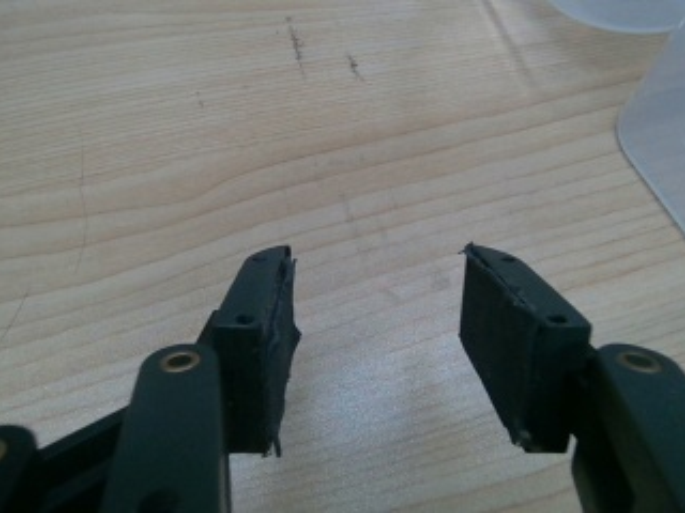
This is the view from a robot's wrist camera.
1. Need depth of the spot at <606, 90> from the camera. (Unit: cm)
about 19.0 cm
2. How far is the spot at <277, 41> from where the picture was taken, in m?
about 0.202 m
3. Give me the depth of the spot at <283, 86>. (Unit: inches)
about 7.4 in
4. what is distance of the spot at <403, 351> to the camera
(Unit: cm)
about 13.5 cm
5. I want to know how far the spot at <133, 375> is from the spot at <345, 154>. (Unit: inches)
about 4.0 in
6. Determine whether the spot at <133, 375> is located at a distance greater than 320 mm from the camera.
no
